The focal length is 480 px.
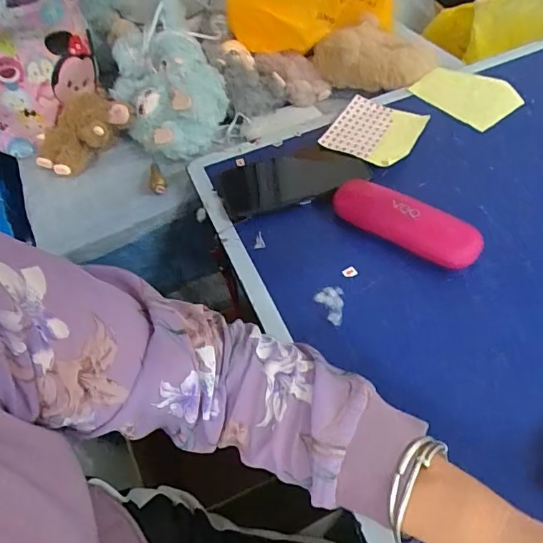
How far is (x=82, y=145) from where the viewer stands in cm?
60.6

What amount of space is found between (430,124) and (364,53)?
13.2cm

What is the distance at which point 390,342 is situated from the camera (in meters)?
0.42

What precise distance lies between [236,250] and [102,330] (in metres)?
0.23

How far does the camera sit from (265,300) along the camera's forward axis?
45.6cm

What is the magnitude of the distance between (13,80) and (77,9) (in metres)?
0.12

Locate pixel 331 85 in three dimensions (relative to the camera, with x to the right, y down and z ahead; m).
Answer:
(0.085, -0.263, 0.674)

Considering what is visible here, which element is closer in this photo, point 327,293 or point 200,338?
point 200,338

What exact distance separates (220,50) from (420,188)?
1.082 ft

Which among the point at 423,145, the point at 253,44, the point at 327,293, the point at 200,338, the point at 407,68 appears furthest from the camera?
the point at 253,44

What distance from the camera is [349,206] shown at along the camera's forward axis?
0.49 m

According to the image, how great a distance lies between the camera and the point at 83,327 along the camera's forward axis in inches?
10.34

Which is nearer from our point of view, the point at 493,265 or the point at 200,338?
the point at 200,338

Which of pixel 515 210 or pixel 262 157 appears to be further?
pixel 262 157

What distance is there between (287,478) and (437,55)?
0.57 m

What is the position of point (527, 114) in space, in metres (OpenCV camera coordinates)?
(0.317, -0.194, 0.588)

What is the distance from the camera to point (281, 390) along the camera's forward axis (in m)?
0.33

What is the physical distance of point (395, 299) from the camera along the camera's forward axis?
0.44m

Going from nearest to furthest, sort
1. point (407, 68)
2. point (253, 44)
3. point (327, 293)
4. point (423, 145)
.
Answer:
1. point (327, 293)
2. point (423, 145)
3. point (407, 68)
4. point (253, 44)

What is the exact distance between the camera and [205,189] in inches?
21.53

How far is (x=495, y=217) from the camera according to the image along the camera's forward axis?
49.1 centimetres

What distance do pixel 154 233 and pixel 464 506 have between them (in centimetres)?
44.5

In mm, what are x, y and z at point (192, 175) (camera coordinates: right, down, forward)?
(-94, -114, 565)
